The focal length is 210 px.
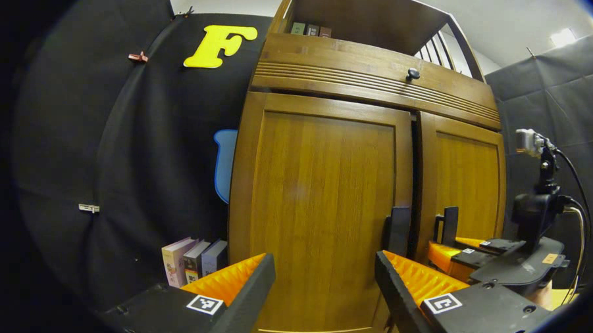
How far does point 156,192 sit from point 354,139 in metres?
0.735

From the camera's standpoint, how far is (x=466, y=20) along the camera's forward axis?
41.57 inches

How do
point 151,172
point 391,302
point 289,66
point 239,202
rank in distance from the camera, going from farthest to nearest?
1. point 151,172
2. point 289,66
3. point 239,202
4. point 391,302

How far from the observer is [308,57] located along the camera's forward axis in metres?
0.329

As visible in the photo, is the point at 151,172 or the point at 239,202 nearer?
the point at 239,202

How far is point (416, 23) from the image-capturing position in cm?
53.0

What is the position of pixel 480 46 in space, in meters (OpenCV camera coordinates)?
(2.056, -1.553, 1.311)

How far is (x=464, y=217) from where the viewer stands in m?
0.294

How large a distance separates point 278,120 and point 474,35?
2594 millimetres

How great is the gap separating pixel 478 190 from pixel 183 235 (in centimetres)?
88.9

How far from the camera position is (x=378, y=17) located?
1.809 feet

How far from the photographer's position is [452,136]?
310 mm

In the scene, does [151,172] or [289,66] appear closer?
[289,66]

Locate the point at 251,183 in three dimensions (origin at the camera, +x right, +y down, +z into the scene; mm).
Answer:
(-64, 28, 292)

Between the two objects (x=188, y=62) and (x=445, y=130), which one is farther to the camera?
(x=188, y=62)

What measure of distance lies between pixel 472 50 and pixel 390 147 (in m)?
0.558

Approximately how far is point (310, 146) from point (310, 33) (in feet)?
1.787

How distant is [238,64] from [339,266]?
87.8 cm

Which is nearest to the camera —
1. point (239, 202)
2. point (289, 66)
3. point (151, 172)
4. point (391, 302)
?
point (391, 302)

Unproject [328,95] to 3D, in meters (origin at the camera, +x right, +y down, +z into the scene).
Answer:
(0.049, -0.131, 0.321)

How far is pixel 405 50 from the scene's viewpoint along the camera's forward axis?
0.702m

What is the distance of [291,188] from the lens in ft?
0.986

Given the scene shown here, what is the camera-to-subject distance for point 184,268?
399 mm
